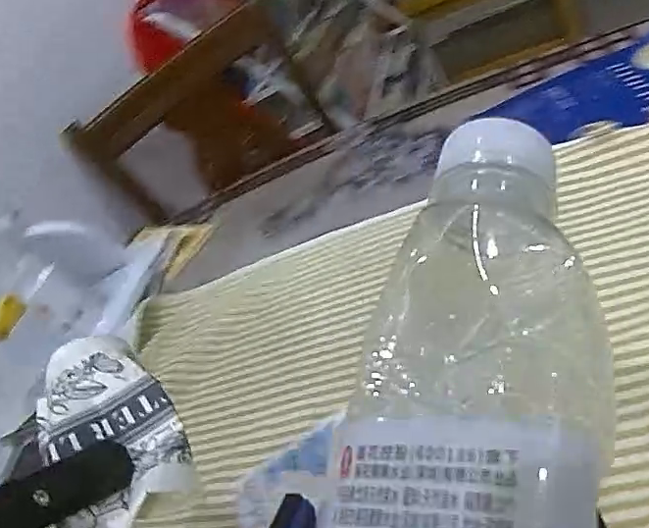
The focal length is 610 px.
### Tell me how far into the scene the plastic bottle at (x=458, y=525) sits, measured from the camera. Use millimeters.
88 mm or so.

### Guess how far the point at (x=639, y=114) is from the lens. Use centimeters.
Looks like 45.1 cm.

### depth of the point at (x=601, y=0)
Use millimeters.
Maybe 2641 mm.

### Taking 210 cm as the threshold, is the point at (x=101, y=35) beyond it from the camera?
No.

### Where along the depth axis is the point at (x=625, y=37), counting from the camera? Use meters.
I'd say 0.580 m.

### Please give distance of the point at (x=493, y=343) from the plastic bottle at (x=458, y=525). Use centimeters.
Approximately 3.6 cm.

